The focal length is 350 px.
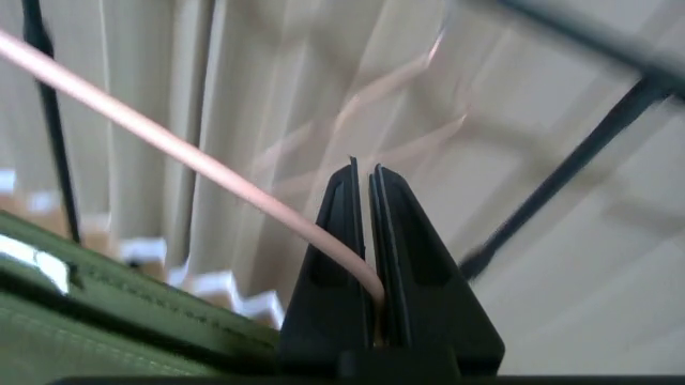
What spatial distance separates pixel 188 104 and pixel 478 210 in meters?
0.69

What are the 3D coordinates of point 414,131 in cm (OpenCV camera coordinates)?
(15.4, -12.7, 70.3)

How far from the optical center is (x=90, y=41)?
2.380 feet

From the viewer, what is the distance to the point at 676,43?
53.1cm

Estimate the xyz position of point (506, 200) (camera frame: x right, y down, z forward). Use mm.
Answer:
(381, 16, 783)

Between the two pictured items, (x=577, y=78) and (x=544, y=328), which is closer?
(x=577, y=78)

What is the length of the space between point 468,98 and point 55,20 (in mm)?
829

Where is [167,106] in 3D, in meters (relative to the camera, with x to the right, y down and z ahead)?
(-0.368, -0.187, 0.739)

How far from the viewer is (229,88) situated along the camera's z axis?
27.63 inches

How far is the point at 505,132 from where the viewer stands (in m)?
0.67

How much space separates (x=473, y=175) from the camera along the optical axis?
0.75 m

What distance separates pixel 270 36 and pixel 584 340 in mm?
959

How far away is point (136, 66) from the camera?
2.226 feet

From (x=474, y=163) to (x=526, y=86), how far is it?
0.591 feet

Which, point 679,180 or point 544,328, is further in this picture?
point 544,328

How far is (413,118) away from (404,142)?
2.33 inches

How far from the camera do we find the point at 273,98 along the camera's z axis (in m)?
0.72

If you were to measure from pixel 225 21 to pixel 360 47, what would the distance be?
0.24 meters

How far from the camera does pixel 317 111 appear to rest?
0.72m

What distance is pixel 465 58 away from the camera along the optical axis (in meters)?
0.60
